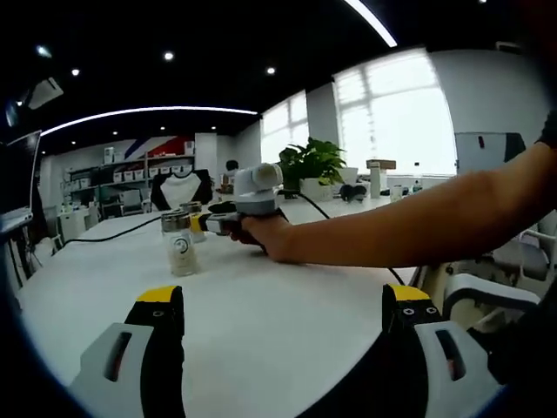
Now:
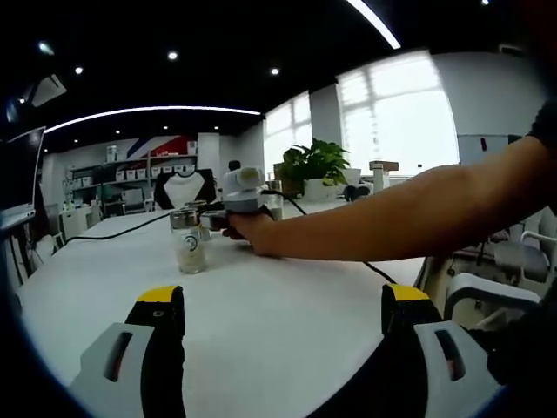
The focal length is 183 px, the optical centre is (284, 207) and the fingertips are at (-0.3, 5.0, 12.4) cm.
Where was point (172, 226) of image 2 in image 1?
[163, 229]
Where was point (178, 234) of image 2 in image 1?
[170, 237]
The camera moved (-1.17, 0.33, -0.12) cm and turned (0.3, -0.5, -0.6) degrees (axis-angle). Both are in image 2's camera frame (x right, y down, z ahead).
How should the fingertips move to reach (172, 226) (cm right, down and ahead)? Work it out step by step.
In image 1: (163, 229)
Lens distortion: too large to triangulate
Estimated depth ~ 21.3 cm
Right of the camera ~ -15.0 cm
Down from the camera ~ 2.5 cm
Offset = (right, down, depth) - fingertips = (-15.0, 2.5, 21.3) - (-0.3, 5.0, 12.4) = (-14.7, -2.5, 8.9) cm
Between the fingers? no
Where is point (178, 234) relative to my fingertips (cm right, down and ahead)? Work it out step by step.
In image 1: (170, 237)
Lens distortion: too large to triangulate
Estimated depth ~ 21.3 cm
Right of the camera ~ -14.0 cm
Down from the camera ~ 3.5 cm
Offset = (right, down, depth) - fingertips = (-14.0, 3.5, 21.3) - (-0.3, 5.0, 12.4) = (-13.7, -1.5, 8.9) cm
Between the fingers? no
